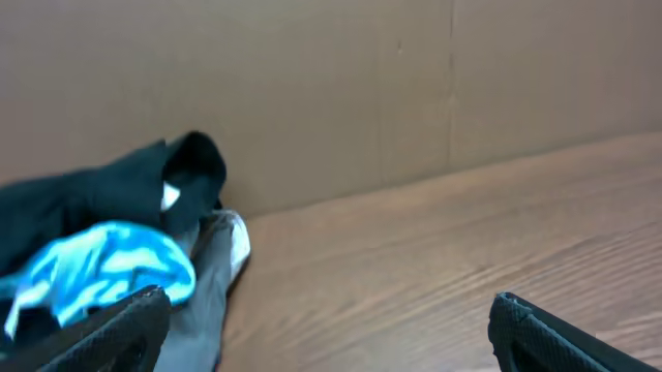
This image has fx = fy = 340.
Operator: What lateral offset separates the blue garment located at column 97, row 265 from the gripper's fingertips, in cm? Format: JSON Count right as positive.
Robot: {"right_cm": -20.1}
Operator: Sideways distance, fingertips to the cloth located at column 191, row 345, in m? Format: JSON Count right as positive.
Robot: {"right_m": -0.139}
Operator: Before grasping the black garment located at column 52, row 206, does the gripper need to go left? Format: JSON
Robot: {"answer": true}
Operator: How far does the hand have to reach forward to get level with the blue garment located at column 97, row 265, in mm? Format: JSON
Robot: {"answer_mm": 157}
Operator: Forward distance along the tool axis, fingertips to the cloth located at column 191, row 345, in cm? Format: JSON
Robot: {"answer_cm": 15.9}
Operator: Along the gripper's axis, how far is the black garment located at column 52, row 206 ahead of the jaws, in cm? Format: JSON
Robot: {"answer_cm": 19.0}
